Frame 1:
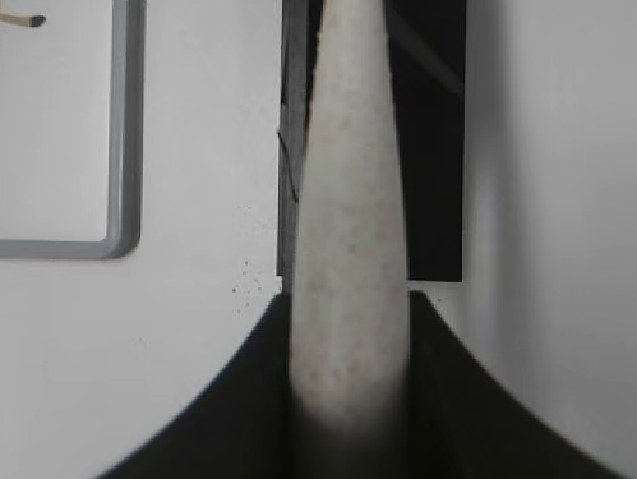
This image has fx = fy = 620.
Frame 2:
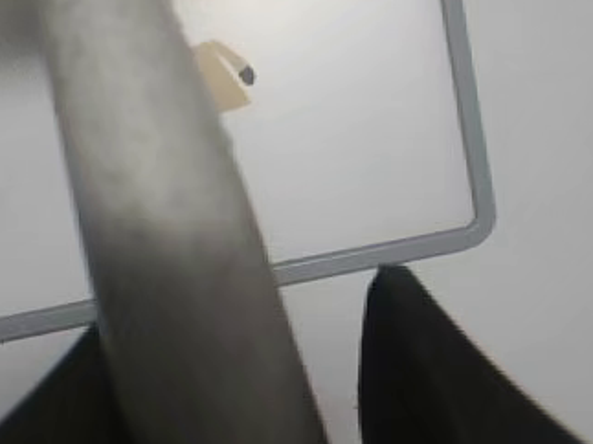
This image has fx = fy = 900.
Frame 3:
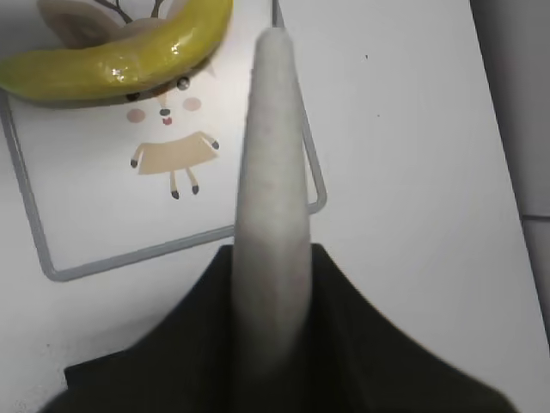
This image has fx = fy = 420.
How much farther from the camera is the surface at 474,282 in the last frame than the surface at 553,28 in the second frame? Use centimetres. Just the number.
5.7

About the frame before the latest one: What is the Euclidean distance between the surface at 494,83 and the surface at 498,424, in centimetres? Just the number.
24.3

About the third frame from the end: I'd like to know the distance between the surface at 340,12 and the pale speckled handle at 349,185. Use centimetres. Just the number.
4.2

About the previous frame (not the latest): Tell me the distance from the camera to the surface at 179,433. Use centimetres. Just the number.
8.4

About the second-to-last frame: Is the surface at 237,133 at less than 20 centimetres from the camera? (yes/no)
no

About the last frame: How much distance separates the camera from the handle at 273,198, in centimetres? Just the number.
9.9

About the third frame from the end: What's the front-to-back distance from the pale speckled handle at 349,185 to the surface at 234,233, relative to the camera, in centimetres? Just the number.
17.6

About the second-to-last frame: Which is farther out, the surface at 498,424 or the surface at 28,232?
surface at 28,232

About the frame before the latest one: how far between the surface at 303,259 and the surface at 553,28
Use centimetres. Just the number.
11.8

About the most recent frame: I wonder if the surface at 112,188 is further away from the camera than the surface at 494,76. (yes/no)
no

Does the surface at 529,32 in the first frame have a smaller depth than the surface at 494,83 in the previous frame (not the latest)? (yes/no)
yes

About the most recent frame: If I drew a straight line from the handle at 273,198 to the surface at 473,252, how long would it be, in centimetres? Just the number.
32.2

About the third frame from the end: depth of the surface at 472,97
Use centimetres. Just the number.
25.7

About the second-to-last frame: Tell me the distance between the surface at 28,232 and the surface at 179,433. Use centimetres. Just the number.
22.9

